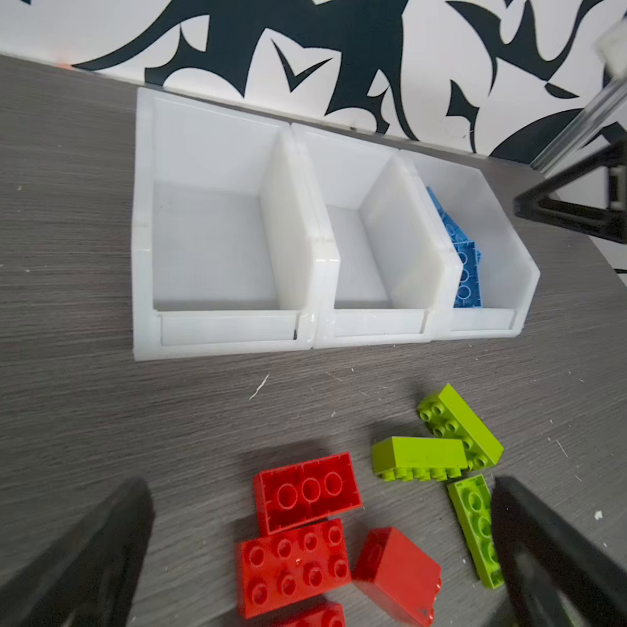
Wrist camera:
Operator: distance from camera to the studs-up red brick at (291, 565)?
Robot: approximately 197 millimeters
Operator: From end to end, how long is the studs-up red brick at (291, 565)?
Robot: approximately 63 millimeters
